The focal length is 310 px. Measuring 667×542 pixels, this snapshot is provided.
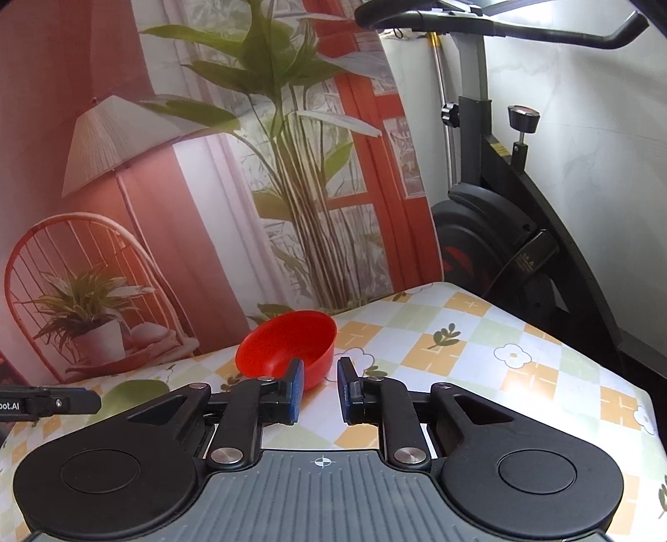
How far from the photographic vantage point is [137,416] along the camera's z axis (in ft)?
0.22

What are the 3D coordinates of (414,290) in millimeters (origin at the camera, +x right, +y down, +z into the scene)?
(141, 0, 445)

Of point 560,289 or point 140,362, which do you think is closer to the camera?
point 560,289

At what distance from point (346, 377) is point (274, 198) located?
0.44 meters

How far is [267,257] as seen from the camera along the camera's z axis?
0.54 m

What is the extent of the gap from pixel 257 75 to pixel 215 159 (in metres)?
0.16

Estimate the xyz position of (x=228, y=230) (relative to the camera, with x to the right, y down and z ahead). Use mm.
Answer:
(-154, -104, 512)

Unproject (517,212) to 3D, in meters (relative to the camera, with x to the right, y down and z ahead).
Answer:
(0.343, -0.136, 0.448)

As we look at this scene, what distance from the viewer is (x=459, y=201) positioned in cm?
58.2

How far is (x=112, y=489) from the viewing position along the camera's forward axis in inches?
1.54

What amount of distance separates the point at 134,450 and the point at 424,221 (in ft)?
1.86

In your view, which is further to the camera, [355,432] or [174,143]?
[174,143]

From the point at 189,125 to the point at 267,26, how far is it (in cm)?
21.6

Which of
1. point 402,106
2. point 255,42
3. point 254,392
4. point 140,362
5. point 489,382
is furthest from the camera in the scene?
point 140,362

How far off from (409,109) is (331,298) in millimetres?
630

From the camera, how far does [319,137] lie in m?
0.47

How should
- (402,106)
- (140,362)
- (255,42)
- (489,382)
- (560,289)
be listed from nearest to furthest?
1. (489,382)
2. (255,42)
3. (560,289)
4. (402,106)
5. (140,362)

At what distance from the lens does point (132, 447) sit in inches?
2.07

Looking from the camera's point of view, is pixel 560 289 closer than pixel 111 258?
Yes

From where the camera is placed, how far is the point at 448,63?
706 millimetres

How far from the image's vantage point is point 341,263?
0.57 meters

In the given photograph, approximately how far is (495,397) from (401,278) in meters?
0.36

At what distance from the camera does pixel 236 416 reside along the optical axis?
73 mm
